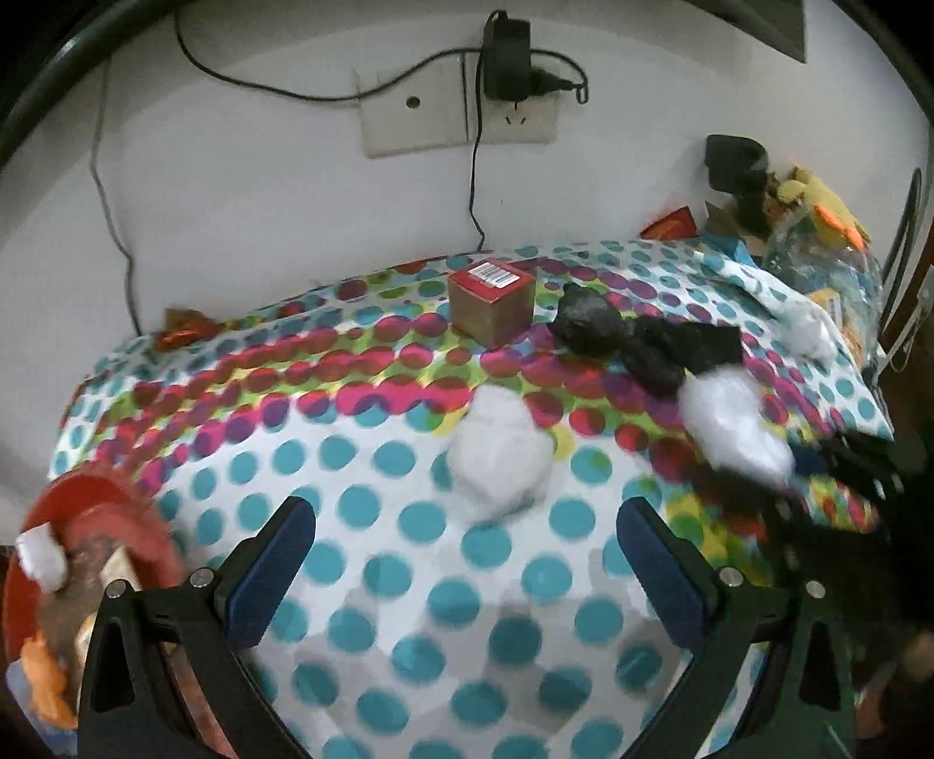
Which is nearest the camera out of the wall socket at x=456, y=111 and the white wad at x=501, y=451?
The white wad

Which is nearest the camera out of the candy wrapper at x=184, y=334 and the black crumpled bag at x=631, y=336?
The black crumpled bag

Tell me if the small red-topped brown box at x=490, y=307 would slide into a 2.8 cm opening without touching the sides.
No

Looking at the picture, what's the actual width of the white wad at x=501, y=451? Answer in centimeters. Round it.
Roughly 5 cm

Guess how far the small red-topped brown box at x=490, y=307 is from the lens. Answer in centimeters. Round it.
Roughly 22 cm

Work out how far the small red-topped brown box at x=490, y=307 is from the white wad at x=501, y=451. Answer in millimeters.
Roughly 99 mm

